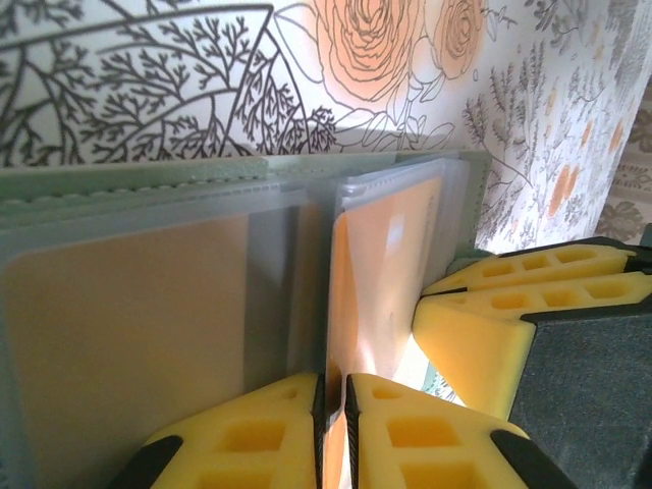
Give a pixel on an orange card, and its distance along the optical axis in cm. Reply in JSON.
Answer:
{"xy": [392, 275], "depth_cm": 10.6}

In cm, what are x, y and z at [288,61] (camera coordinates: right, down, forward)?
(-0.7, -3.3, 7.0)

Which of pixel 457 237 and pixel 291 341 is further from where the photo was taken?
pixel 457 237

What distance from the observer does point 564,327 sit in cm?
9.3

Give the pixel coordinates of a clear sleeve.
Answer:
[385, 192]

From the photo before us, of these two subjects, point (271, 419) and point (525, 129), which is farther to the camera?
point (525, 129)

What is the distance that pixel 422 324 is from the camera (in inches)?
4.99

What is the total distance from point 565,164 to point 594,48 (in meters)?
0.07

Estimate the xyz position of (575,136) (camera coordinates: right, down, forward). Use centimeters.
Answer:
(17.0, -7.6, 27.3)

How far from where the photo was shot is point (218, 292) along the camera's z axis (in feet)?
0.22

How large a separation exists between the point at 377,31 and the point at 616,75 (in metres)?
0.34

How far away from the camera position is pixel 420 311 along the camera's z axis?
0.13 m

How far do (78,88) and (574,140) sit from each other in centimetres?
30.7

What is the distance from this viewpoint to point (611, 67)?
0.984ft

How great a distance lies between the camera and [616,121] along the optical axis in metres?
0.40

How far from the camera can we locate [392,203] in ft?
0.31

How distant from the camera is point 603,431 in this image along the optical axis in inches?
3.87

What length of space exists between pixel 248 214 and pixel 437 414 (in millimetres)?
48
